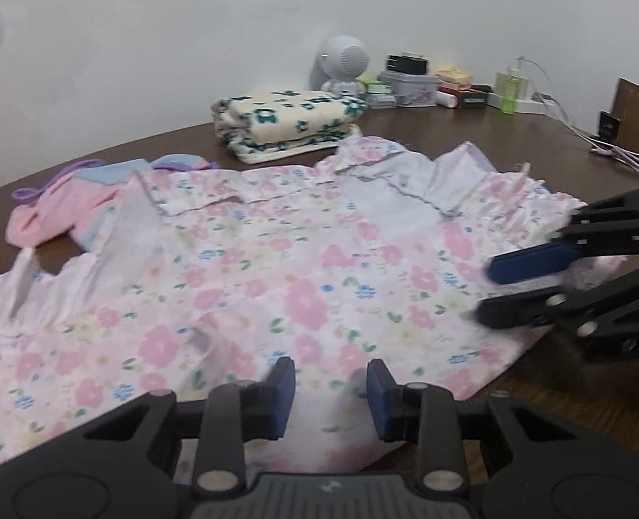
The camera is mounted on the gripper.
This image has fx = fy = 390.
**Does the gap between the lens and the brown table @ (590,400) exceed 7.3 centimeters? (Y/N)**
Y

**What distance is the pink floral garment @ (250,277) from the camera at? Tell me briefly.**
Approximately 22.4 centimeters.

**From this vantage point, how far off is the small pink-and-blue garment @ (64,210)? Tell me briefly.**
Close to 27.5 centimeters.

**So how far away from us is the spot at pixel (111,14) in this picture? Tell me briefly.**
The camera is 40.0 centimeters from the spot at pixel (111,14).

**How far away does the spot at pixel (557,51) sit from the point where this was shot? Tell me briefly.**
Estimated at 96.1 centimeters.

**How much distance separates the camera from the folded cream floral cloth @ (286,124)? Tell me briefly.**
That's 39.9 centimeters.

**How far away from the viewer does the spot at pixel (586,111) sit? Tell me briefly.**
That's 113.8 centimeters.

**Next: the spot at pixel (323,177) or the spot at pixel (582,91), which is closer to the camera? Tell me briefly.**
The spot at pixel (323,177).

